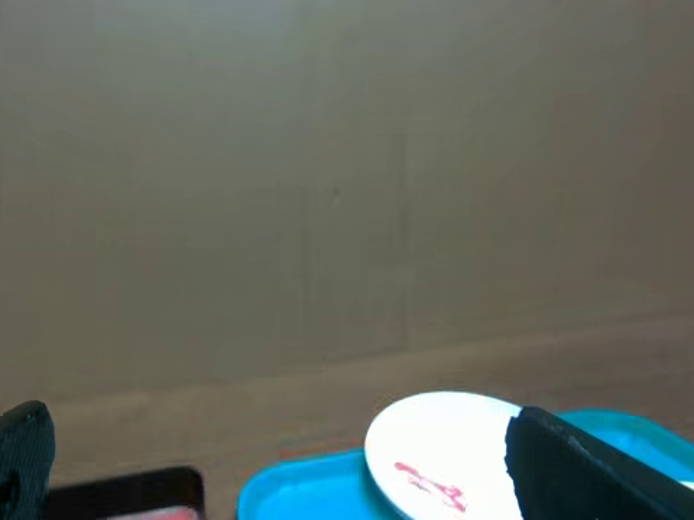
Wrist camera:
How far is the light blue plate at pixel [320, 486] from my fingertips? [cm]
~37.3 cm
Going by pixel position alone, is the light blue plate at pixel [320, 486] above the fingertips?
no
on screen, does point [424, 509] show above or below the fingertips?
below
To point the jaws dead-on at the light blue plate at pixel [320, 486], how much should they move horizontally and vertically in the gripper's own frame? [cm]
right 3.5 cm / down 29.8 cm
